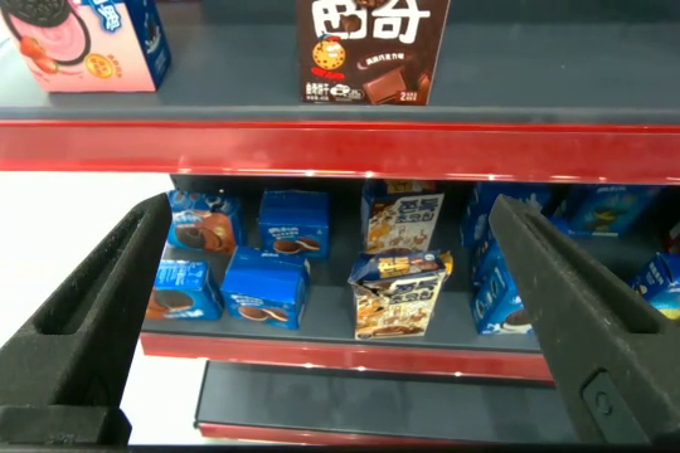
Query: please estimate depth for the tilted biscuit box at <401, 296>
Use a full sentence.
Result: In camera coordinates, the tilted biscuit box at <401, 296> has a depth of 50.7 cm.
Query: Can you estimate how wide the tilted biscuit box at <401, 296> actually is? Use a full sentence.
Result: The tilted biscuit box at <401, 296> is approximately 10.8 cm in width.
